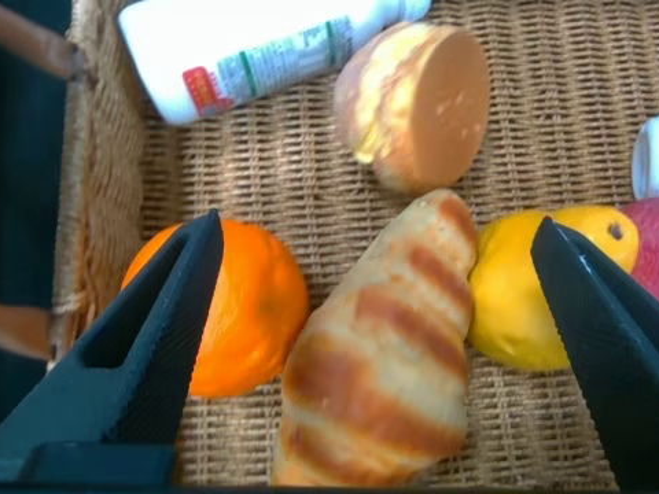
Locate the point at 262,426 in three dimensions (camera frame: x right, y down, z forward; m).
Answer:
(-0.032, 0.085, 0.212)

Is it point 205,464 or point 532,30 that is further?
point 532,30

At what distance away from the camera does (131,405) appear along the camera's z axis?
7.5 cm

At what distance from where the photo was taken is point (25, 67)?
25.0 centimetres

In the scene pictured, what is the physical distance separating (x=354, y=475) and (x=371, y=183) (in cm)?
14.4

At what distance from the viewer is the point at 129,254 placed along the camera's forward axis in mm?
209

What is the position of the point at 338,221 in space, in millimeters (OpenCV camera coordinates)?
(5, -13, 235)

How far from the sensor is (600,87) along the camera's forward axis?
25.8cm

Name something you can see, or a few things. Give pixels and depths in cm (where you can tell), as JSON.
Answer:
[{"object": "yellow fruit", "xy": [533, 295]}, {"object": "bun", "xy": [416, 103], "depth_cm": 18.6}, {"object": "croissant", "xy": [382, 357], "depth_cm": 15.6}]

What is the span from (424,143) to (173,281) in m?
0.134

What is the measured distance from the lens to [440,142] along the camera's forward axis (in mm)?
201

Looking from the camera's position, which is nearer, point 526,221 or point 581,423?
point 526,221

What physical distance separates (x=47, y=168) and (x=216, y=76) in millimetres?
108

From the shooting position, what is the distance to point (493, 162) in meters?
0.246

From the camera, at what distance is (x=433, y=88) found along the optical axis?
19.0 cm

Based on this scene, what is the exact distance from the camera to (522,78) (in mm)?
257

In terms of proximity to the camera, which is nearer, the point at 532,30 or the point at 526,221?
the point at 526,221

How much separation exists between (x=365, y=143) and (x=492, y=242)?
0.070 meters
